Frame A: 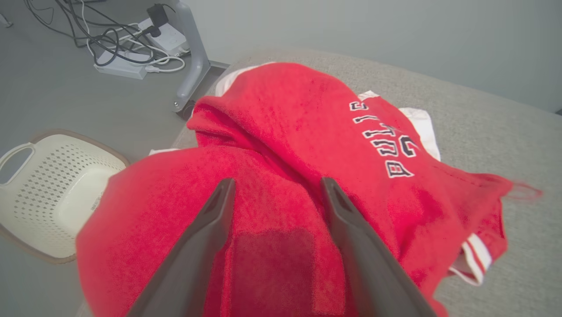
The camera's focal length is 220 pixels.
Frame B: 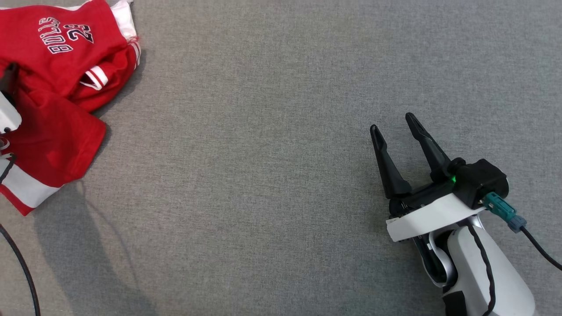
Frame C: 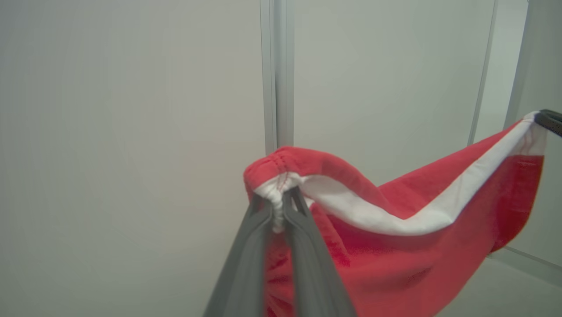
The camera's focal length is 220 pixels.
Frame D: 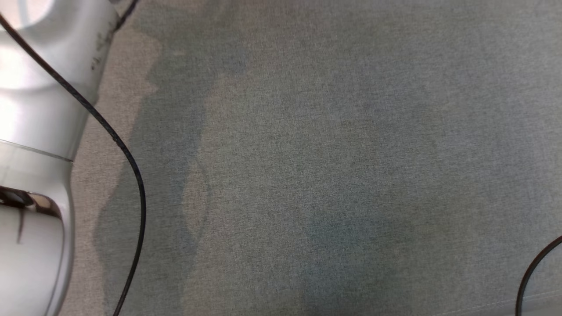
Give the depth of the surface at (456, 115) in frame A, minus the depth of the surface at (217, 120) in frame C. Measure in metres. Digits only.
-0.129
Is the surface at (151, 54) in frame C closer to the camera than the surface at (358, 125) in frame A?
Nope.
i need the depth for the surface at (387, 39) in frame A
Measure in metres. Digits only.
0.453
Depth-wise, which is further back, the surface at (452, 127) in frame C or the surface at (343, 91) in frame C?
surface at (452, 127) in frame C
